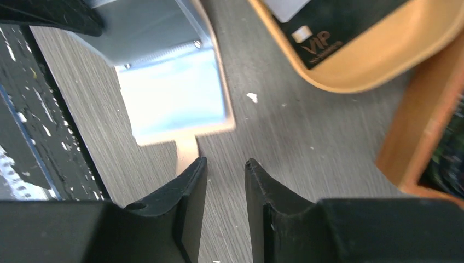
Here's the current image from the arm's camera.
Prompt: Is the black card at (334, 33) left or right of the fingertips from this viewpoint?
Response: Right

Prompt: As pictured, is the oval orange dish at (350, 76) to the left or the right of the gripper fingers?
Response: Right

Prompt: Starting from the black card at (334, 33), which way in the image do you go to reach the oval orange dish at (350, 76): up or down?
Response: Down

